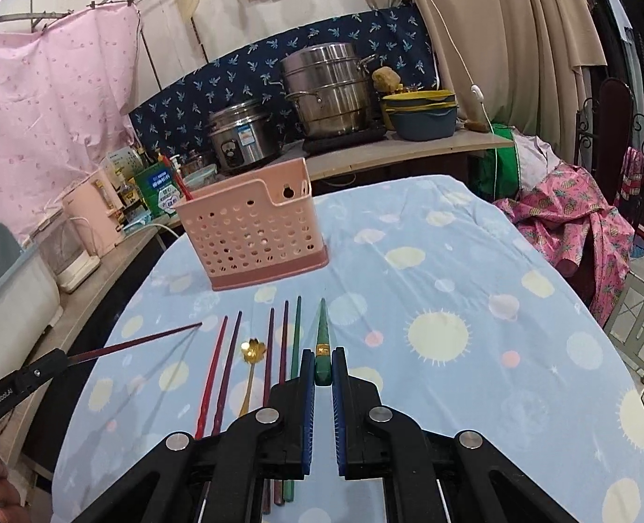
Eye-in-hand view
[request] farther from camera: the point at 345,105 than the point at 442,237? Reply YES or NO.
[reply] YES
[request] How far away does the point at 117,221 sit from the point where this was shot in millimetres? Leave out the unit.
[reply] 765
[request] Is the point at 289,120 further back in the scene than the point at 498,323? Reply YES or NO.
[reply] YES
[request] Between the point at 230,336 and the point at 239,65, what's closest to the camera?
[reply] point at 230,336
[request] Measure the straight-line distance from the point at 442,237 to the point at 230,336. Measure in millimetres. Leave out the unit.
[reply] 316
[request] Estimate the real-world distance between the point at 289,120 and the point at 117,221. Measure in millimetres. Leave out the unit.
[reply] 838
